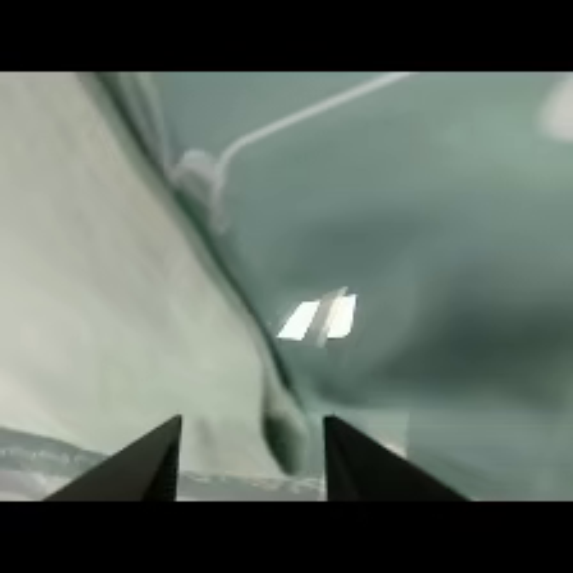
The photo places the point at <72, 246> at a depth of 19.7 centimeters.
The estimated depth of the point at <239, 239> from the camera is 15.9 centimeters.
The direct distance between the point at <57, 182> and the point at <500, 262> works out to 12.7 centimeters.
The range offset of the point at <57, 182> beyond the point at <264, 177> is 3.8 centimeters.
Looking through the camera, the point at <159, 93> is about 14.0 centimeters away.
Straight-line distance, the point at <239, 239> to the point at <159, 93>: 4.2 centimeters.
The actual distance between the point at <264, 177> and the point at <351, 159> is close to 2.3 centimeters.
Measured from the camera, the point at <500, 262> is 12.7 centimeters away.
